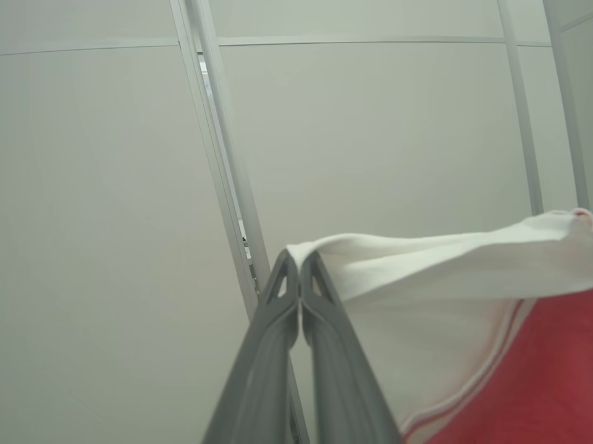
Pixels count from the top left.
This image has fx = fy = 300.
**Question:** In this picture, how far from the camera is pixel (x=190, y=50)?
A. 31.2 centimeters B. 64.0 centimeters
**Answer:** B

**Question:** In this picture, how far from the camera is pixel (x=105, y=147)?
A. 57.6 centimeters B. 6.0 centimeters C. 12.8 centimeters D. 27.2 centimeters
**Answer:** A

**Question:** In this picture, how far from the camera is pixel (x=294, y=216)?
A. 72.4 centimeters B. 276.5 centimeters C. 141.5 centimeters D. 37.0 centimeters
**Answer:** A

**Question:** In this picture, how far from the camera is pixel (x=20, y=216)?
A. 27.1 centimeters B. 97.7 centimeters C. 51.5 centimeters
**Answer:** C

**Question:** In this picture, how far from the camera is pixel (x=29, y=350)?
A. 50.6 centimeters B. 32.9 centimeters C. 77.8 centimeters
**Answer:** A

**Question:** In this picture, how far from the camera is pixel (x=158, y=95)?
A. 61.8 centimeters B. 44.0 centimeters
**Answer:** A

